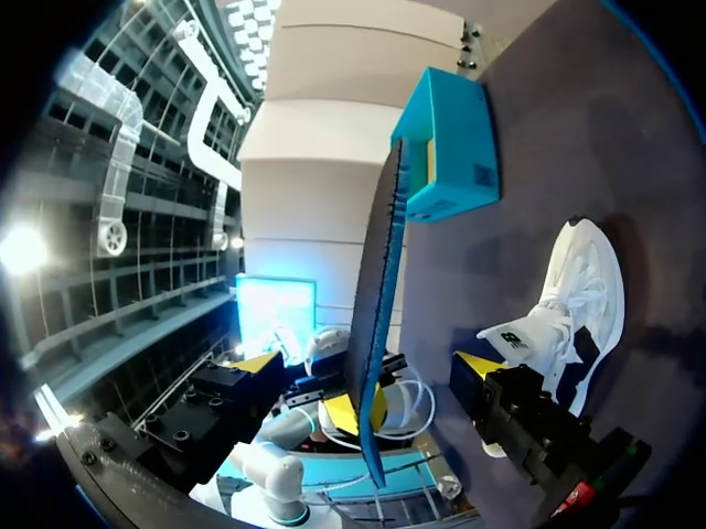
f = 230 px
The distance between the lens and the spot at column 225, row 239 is 5.8 m.
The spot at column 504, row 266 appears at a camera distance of 0.4 m.
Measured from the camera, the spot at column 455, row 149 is 0.4 m away.
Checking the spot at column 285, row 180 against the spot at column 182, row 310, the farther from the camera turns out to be the spot at column 182, row 310.
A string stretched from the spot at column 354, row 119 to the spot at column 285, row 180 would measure 0.8 m.
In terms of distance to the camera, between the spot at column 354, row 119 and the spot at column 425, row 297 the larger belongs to the spot at column 354, row 119.
